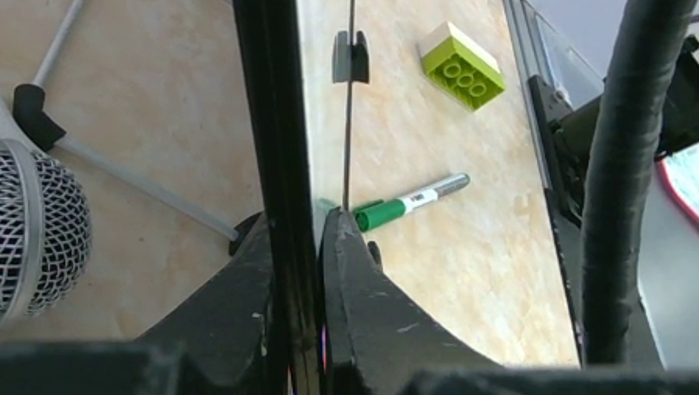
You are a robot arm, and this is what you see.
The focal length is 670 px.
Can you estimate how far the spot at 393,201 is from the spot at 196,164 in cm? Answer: About 13.0 cm apart.
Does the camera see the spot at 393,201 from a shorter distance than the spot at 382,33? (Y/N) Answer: Y
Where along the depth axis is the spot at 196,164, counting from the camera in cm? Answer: 29.1 cm.
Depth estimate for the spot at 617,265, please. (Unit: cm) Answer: The spot at 617,265 sits about 10.2 cm away.
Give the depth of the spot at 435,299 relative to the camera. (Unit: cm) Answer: About 38.1 cm.
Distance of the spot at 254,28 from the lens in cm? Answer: Roughly 7.2 cm.
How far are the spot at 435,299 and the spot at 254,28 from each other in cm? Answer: Somewhere around 32.3 cm.
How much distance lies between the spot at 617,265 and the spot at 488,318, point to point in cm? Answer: About 32.1 cm.
